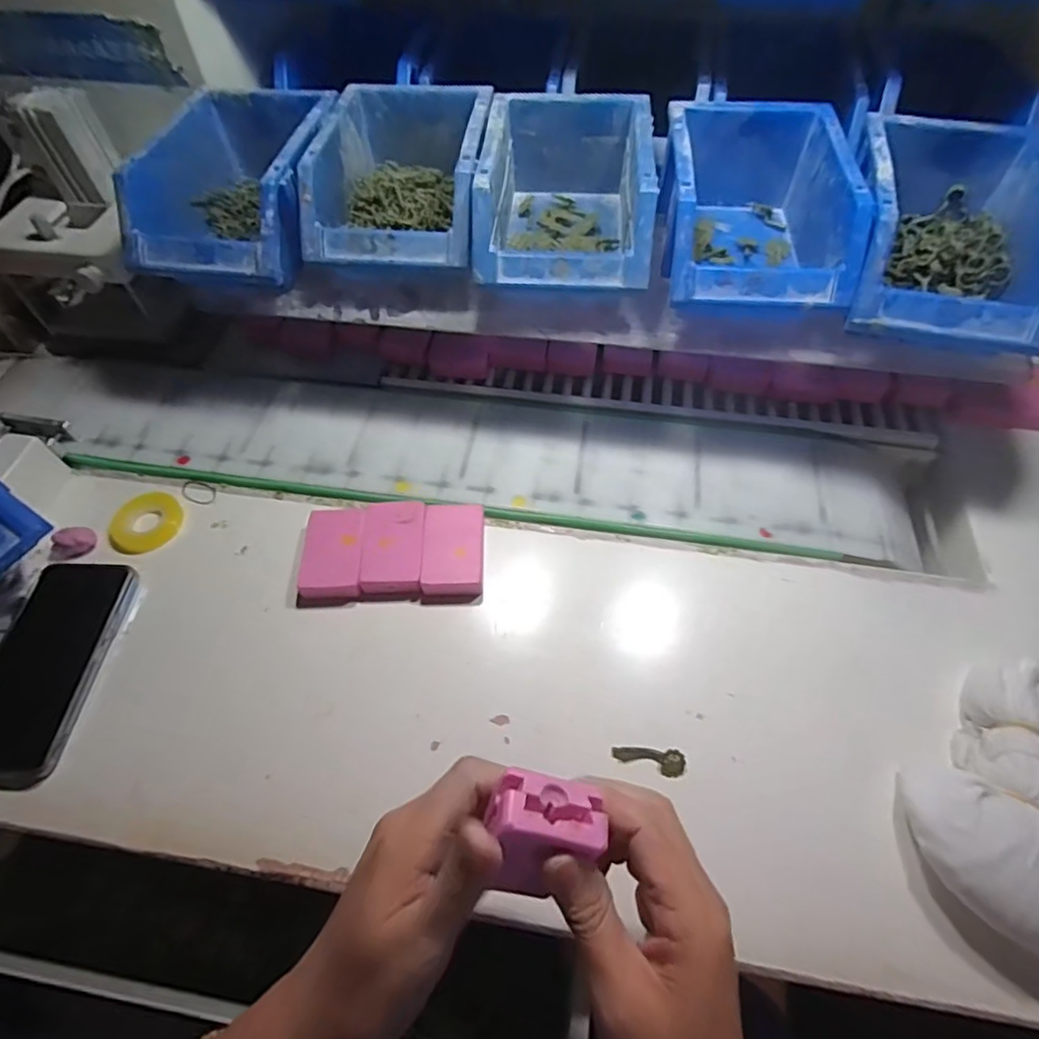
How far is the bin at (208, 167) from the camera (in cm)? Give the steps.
Endpoints: (127, 265), (335, 95)
Real size ≈ 21.0 cm
Apparent size = √((335 − 127)² + (265 − 95)²) = 269 px
Focal length ≈ 590 px
Distance = focal length × real size / apparent size = 590 × 21.0 / 269 = 46.1 cm
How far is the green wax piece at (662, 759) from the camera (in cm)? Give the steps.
Endpoints: (611, 757), (686, 762)
Real size ≈ 4.7 cm
Apparent size = √((686 − 611)² + (762 − 757)²) = 75 px
Distance = focal length × real size / apparent size = 590 × 4.7 / 75 = 37.0 cm
